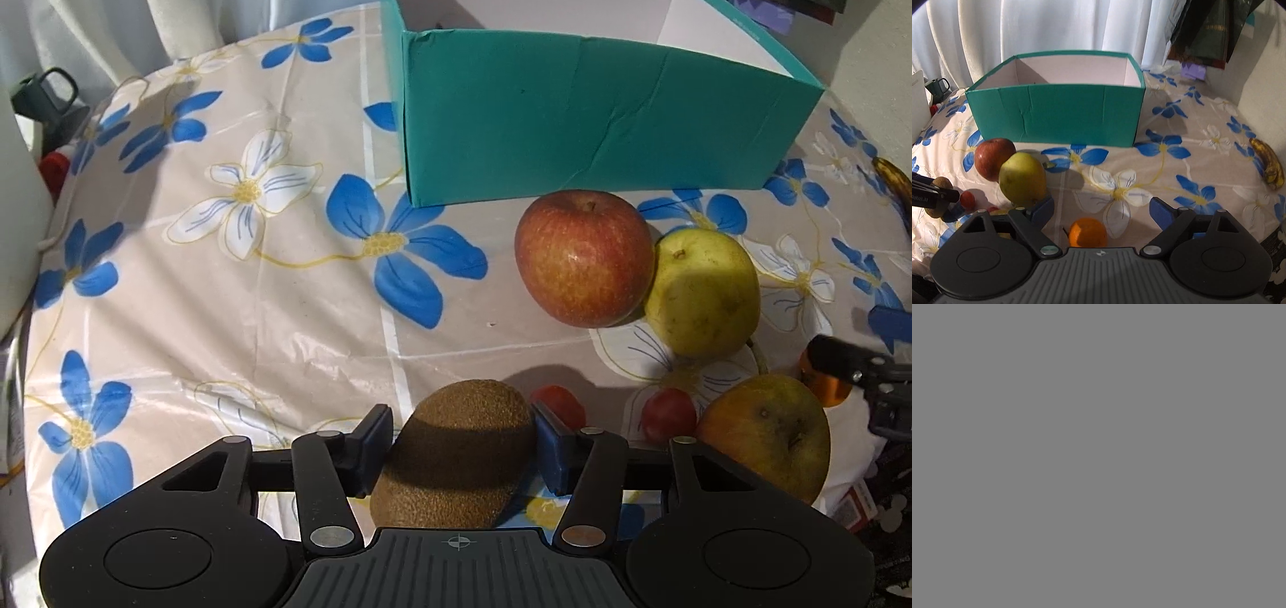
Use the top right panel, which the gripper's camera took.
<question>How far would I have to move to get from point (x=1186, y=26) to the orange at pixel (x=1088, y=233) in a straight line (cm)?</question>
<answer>About 45.5 centimetres, straight-line.</answer>
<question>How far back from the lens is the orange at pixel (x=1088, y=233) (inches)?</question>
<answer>Around 6.1 inches.</answer>
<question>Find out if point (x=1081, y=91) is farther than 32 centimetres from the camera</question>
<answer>No.</answer>
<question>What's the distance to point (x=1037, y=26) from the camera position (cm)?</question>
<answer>Close to 39.9 centimetres.</answer>
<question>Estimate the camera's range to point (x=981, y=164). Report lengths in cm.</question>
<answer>It's 18.8 centimetres away.</answer>
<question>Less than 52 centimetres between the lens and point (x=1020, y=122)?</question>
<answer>Yes.</answer>
